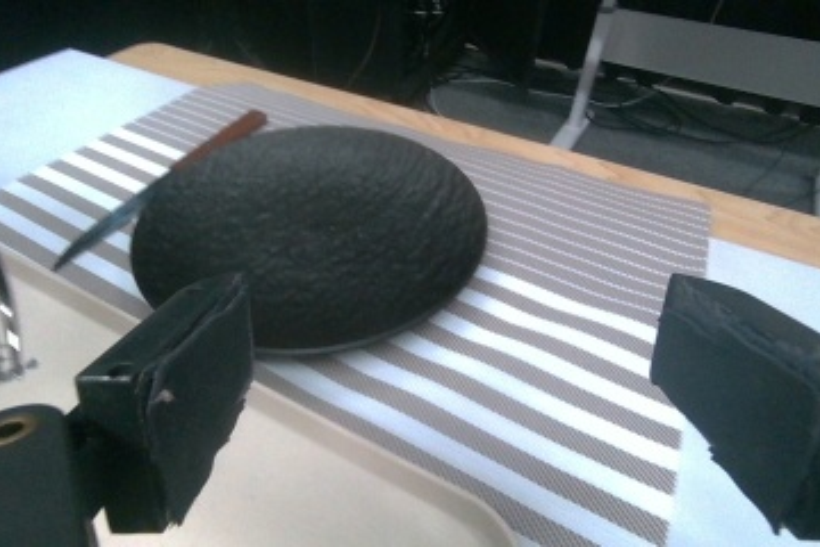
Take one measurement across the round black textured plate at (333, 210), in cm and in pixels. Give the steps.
True span ≈ 20.0 cm
Edge pixels: (133, 240), (484, 240)
Apparent span = 484 - 133 = 351 px
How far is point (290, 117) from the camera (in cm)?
42.8
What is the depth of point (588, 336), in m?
0.265
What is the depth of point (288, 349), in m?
0.227
